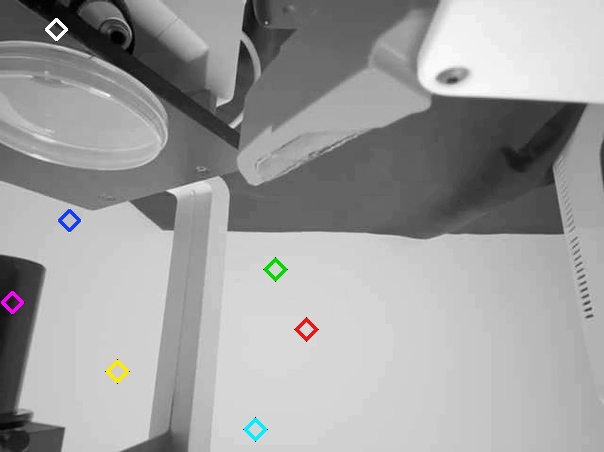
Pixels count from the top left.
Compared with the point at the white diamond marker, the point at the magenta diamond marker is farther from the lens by 3.0 cm.
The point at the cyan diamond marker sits 92.7 cm from the camera.
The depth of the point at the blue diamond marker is 98.8 cm.
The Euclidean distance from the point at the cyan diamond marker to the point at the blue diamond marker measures 65.3 cm.
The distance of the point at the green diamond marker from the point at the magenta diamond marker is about 87.9 cm.
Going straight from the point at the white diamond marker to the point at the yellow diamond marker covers 86.8 cm.
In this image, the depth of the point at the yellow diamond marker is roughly 88.3 cm.
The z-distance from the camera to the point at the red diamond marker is 102.1 cm.
